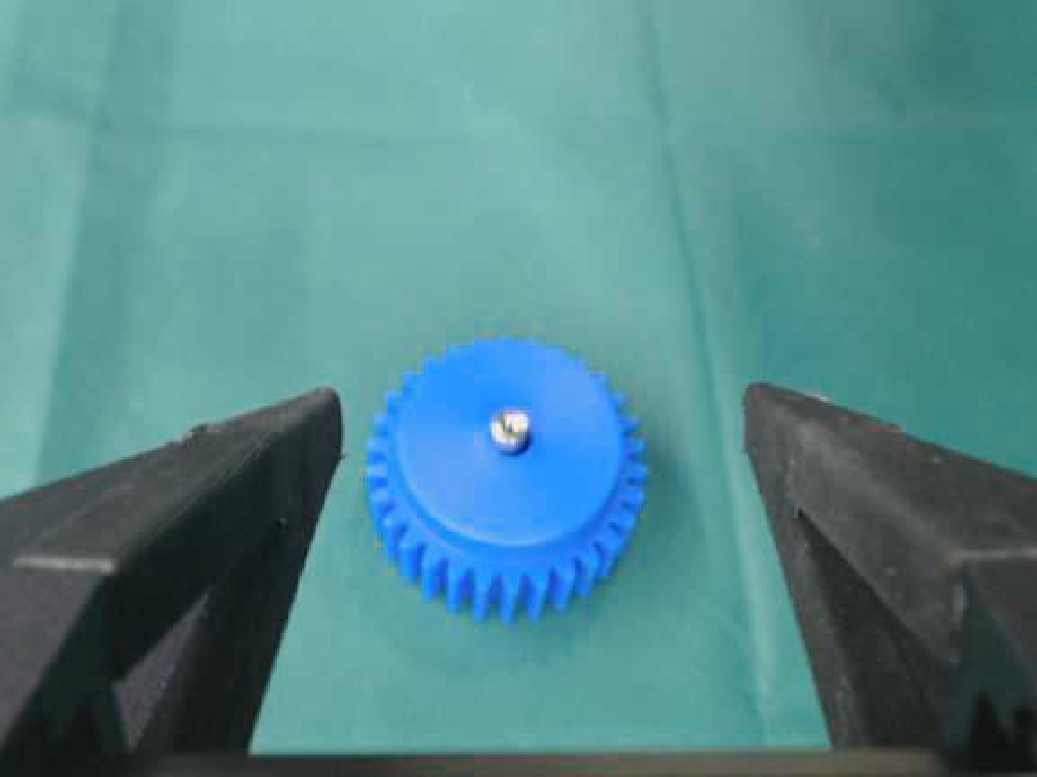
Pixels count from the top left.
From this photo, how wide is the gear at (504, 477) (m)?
Approximately 0.091 metres.

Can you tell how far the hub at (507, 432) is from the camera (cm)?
It's 36.9 centimetres away.

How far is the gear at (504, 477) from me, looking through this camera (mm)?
Maybe 366 millimetres.

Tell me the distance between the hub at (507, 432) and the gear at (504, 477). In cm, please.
Roughly 1.4 centimetres in a straight line.

